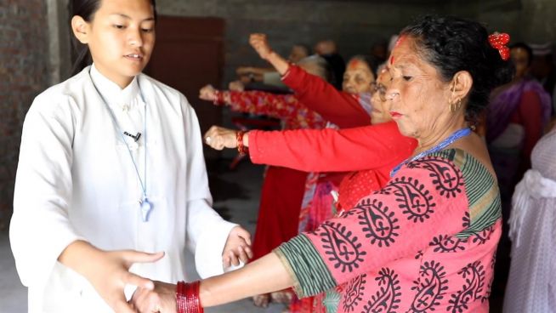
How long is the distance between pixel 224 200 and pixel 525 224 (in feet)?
12.3

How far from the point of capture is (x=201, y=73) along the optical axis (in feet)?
26.0

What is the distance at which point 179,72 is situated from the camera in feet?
25.7

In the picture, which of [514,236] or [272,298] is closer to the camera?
[514,236]

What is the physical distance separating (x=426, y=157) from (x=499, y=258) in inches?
125

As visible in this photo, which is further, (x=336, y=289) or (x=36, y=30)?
(x=36, y=30)

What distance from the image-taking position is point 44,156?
107cm

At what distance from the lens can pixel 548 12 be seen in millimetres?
5520

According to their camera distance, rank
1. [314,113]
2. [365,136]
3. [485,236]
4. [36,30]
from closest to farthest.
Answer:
[485,236], [365,136], [314,113], [36,30]

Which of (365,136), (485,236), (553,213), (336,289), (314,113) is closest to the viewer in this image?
(485,236)

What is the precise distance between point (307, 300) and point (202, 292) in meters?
1.86

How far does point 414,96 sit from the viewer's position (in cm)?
121

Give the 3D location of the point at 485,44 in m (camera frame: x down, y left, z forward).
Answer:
(-0.27, -0.51, 1.21)

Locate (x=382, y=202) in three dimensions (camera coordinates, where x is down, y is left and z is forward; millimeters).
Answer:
(96, -218, 1025)

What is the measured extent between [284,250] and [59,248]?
44 cm

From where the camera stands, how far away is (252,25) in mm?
7957

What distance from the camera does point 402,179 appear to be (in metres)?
1.06

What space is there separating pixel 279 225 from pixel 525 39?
450cm

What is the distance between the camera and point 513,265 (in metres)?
2.61

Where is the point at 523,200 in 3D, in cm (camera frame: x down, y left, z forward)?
(23, -129, 260)

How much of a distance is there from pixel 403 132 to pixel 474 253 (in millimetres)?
346

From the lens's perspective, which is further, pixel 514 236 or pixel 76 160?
pixel 514 236

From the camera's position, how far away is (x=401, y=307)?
44.9 inches
